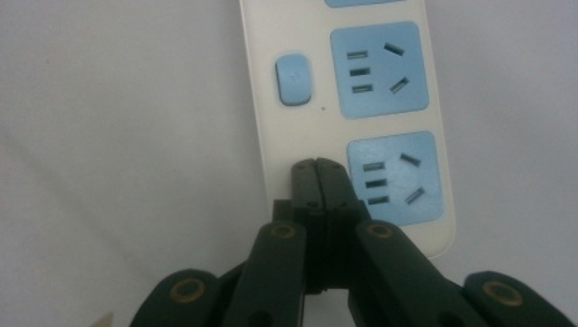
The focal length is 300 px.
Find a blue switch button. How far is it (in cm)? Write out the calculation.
Location: (292, 66)
Edges: (291, 55), (297, 105)
Size in the image = sqrt((297 - 291)^2 + (105 - 55)^2) = 50 px
True size ≈ 1.8 cm
Distance = focal length * true size / size in the image = 300 * 1.8 / 50 = 10.8 cm
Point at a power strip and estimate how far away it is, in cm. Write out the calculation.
Location: (345, 98)
Edges: (260, 139), (440, 114)
Size in the image = sqrt((440 - 260)^2 + (139 - 114)^2) = 182 px
True size ≈ 6.8 cm
Distance = focal length * true size / size in the image = 300 * 6.8 / 182 = 11.2 cm
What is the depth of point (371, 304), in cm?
6.4
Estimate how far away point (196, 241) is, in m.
0.134
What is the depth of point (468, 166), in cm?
14.2
